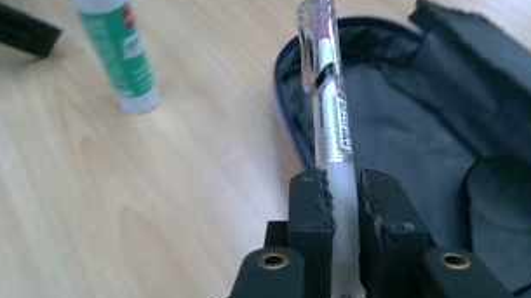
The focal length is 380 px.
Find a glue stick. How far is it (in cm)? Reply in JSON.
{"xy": [127, 56], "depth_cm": 20.9}
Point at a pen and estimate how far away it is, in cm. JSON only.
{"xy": [328, 126], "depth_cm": 11.0}
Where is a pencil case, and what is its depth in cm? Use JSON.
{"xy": [469, 117], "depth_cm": 23.8}
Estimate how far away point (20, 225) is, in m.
0.196
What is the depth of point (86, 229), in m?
0.197
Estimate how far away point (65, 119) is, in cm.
23.5
